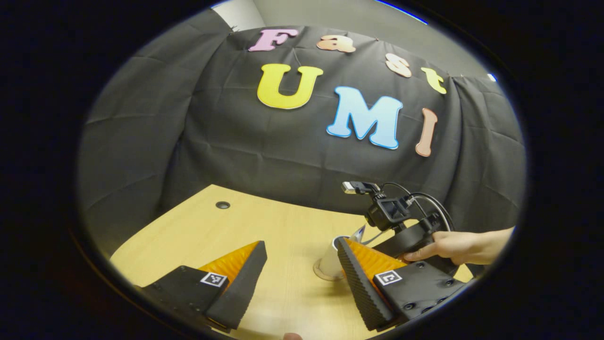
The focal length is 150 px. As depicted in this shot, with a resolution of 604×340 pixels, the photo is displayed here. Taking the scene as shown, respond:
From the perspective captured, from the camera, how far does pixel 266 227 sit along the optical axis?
49.7 centimetres

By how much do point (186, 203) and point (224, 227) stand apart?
0.749 feet

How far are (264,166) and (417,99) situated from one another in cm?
114.5

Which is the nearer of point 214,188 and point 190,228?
point 190,228

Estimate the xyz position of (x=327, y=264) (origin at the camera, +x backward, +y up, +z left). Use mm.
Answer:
(-311, -254, -62)

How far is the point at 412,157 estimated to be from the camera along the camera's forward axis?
763 mm

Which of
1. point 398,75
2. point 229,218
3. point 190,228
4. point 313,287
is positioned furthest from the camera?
point 398,75

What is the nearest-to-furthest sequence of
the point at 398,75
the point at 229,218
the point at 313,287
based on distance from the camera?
the point at 313,287 < the point at 229,218 < the point at 398,75

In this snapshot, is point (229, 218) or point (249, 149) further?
point (249, 149)

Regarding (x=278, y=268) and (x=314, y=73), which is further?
(x=314, y=73)

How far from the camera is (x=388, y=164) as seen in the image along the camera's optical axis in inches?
31.35

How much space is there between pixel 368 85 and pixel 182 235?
1.217 m

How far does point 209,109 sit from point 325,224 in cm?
98.6

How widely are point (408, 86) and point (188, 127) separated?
60.55 inches

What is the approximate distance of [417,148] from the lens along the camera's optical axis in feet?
2.398

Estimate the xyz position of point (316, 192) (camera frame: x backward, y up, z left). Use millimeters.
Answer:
(-860, -118, -84)

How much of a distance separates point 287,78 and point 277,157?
54.9cm

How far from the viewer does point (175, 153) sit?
0.769m

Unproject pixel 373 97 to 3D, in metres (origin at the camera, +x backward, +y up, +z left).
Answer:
(-0.748, 0.540, -0.441)

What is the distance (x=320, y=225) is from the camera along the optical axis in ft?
1.940

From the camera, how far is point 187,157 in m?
0.796

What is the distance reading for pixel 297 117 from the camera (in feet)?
2.555

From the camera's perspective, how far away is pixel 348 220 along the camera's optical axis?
68.6 centimetres
